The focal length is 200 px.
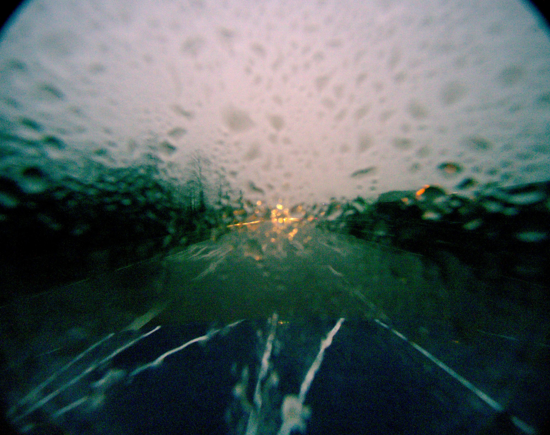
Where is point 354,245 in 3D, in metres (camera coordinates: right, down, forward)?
(4.29, 1.54, 10.56)

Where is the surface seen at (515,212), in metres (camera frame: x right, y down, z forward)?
(20.57, -0.39, 16.60)

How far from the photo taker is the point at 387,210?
120 feet

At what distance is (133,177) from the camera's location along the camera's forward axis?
12.8 m

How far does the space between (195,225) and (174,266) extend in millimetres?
29919

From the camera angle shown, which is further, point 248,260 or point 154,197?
point 154,197

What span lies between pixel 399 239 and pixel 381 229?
107 centimetres

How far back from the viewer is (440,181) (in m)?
2.41

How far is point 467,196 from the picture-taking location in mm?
42534

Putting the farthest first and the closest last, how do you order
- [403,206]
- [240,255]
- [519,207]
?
[403,206]
[519,207]
[240,255]

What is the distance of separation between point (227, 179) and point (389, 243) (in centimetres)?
6012

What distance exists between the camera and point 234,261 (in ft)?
26.1

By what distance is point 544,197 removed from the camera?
54.3ft

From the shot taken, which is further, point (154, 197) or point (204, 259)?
point (154, 197)

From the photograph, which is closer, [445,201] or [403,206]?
[445,201]

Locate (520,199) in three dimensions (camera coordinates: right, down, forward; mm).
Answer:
(23014, -1725, 18260)

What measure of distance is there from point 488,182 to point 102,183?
322 feet

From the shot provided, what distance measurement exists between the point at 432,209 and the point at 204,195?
1826 inches

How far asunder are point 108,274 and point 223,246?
6131 millimetres

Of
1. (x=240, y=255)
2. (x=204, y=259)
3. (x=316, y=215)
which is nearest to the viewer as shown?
(x=204, y=259)

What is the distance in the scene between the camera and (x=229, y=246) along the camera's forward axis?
40.6 feet

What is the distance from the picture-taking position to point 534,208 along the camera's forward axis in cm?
1592

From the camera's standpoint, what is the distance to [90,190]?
134 feet
